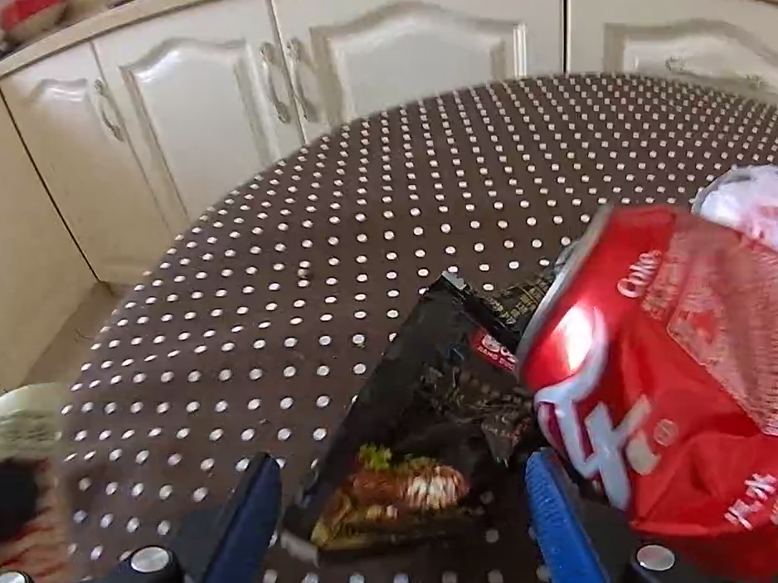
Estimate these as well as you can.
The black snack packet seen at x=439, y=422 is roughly 1.7 inches across.
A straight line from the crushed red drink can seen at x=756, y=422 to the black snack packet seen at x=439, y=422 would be 3.1 inches long.
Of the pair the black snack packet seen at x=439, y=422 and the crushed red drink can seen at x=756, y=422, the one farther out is the black snack packet.
